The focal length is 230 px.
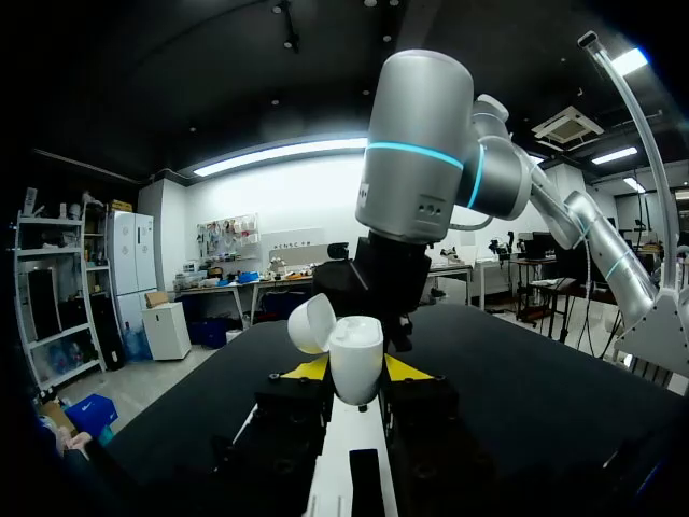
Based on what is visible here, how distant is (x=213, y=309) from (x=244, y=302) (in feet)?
1.925

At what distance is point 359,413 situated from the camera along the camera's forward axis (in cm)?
22.6

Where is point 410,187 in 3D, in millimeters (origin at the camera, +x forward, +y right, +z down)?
(171, 41, -67)

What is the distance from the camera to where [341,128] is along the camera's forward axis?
2.766 meters

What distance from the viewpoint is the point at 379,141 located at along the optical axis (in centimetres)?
17.3

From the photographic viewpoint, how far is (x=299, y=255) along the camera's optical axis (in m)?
3.022

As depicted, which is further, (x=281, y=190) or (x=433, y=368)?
(x=281, y=190)

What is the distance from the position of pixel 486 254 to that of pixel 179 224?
4930 mm

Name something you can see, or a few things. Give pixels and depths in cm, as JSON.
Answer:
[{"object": "case", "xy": [356, 361], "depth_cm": 8.9}]

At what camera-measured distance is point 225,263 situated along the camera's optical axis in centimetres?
300.4

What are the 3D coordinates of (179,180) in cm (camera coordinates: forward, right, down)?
(266.3, -302.1, -151.6)

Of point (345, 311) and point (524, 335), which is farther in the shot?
point (524, 335)

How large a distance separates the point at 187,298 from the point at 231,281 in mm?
768

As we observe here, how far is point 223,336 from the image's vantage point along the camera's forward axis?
2334 millimetres

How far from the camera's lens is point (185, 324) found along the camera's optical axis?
210.5 cm

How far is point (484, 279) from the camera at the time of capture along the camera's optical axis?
317.3 cm

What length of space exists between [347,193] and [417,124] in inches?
122.56

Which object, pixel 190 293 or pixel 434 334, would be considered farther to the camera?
pixel 190 293
